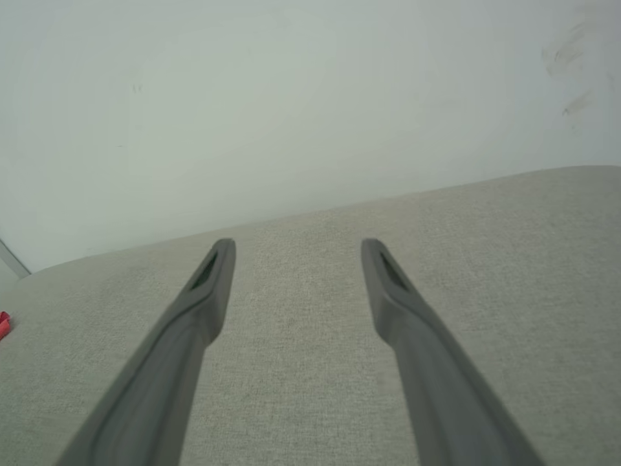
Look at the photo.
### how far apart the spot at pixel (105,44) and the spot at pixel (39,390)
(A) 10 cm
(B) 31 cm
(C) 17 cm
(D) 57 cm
(D)

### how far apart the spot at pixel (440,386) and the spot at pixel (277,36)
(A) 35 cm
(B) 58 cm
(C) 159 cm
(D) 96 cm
(B)

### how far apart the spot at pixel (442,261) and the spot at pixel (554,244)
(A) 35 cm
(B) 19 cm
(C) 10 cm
(C)

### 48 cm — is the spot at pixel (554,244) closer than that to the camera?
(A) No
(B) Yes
(B)

